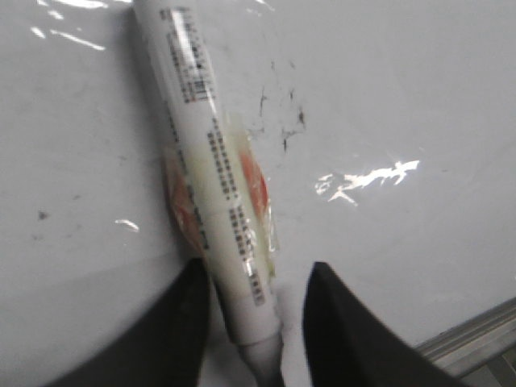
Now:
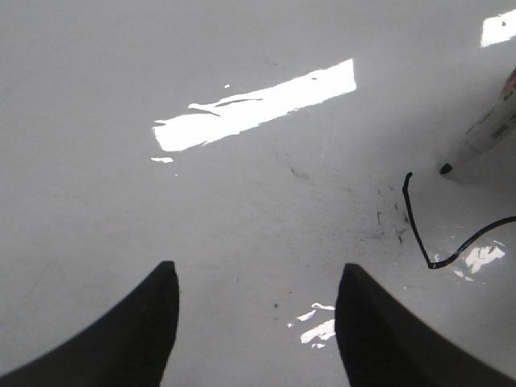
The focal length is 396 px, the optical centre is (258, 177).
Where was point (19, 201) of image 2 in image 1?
out of view
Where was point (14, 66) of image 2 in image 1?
out of view
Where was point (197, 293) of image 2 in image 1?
out of view
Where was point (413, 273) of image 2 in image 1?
[290, 197]
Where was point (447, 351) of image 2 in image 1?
on the gripper
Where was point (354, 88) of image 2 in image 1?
out of view
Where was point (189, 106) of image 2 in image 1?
out of view
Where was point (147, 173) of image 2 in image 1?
out of view
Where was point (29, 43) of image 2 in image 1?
out of view
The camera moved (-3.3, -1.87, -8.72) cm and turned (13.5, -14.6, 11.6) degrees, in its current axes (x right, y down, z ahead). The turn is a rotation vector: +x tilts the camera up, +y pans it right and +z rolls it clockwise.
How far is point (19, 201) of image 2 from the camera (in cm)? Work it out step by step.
Same point in image 1: out of view, so can't triangulate
Estimated depth ≈ 20.1 cm
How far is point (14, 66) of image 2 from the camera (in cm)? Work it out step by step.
Same point in image 1: out of view, so can't triangulate
Estimated depth ≈ 22.1 cm
